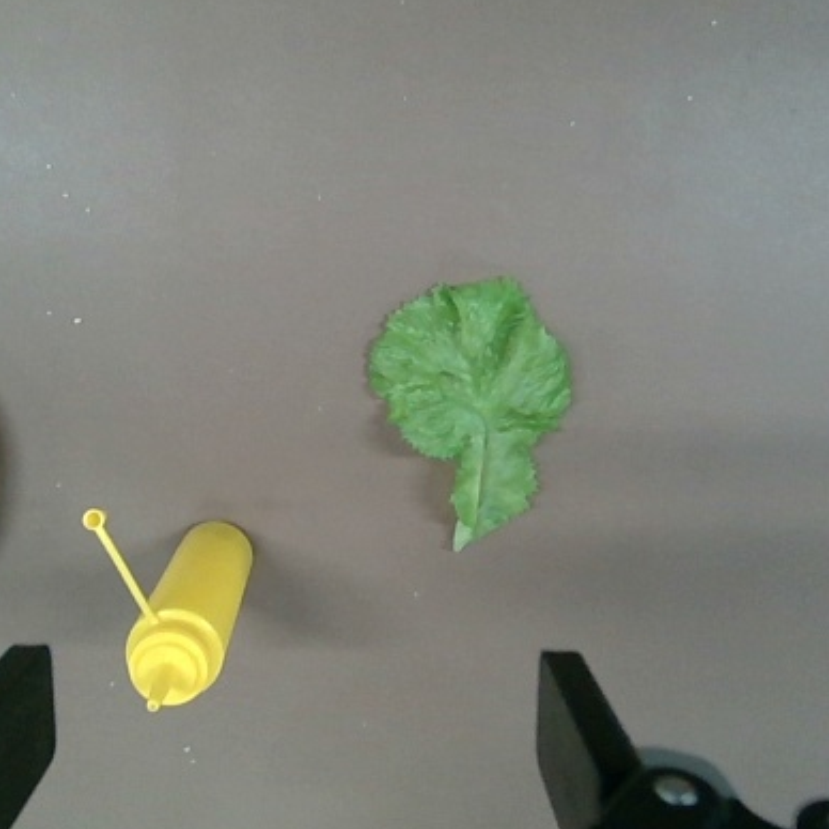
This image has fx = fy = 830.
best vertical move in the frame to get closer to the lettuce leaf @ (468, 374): up
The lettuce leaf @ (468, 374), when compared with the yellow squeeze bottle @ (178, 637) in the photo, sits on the right.
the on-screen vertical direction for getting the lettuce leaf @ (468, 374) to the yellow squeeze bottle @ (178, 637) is down
